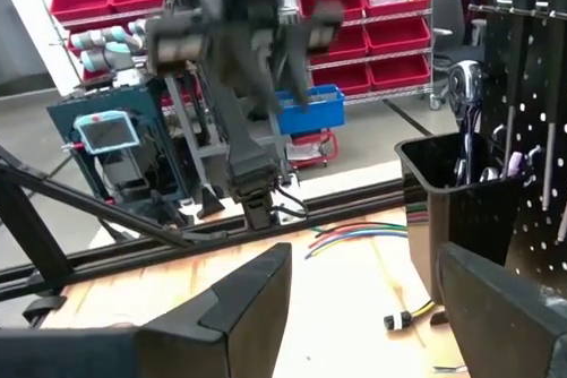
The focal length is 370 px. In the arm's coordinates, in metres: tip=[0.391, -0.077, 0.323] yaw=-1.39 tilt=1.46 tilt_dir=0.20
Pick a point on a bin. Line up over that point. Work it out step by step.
Bin: pixel (472, 203)
Spot straight below the gripper: below the picture
Error right in the picture ≈ 0.082 m
Error up in the picture ≈ 0.150 m
Picture right, in the arm's axes = (cos(yaw), sin(yaw)) = (cos(-1.39), sin(-1.39)) = (0.180, -0.984)
Picture up, in the arm's axes = (-sin(yaw), cos(yaw)) = (0.984, 0.180)
Move = error right × picture right + error up × picture up = 0.082 × (0.180, -0.984) + 0.150 × (0.984, 0.180) = (0.162, -0.054) m
Goal = tip + move = (0.391, -0.077) + (0.162, -0.054) = (0.553, -0.131) m
Length of the move = √(0.162² + (-0.054)²) = 0.171 m
Already lined up (within 0.02 m)? 0.171 ≥ 0.02, so no
